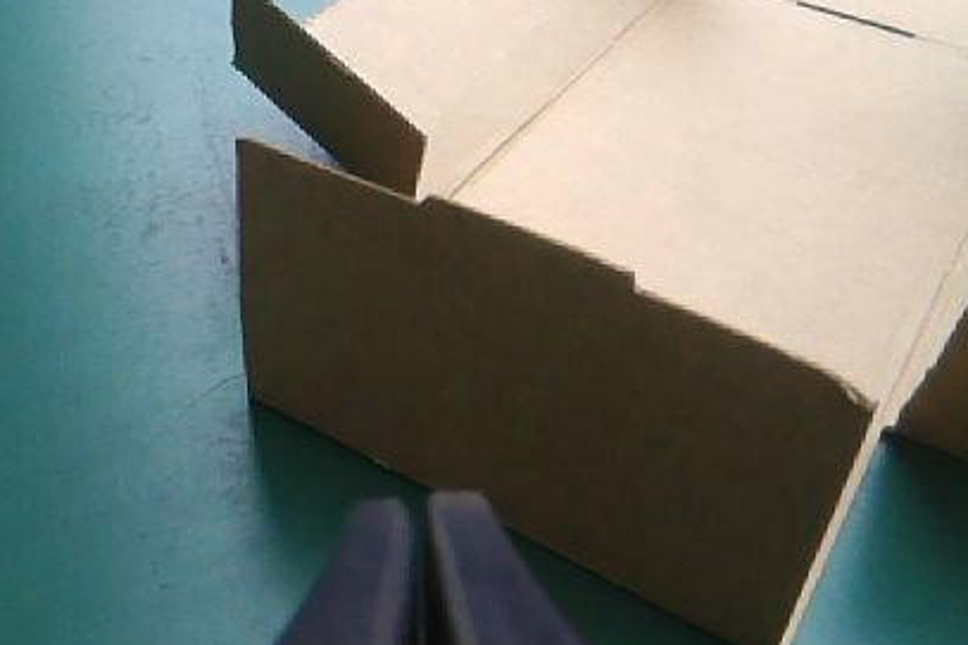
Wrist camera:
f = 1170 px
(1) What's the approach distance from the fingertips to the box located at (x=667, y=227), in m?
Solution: approx. 0.326 m
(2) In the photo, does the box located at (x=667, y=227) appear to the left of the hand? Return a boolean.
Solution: false
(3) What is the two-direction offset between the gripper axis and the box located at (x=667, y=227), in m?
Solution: right 0.101 m and down 0.071 m
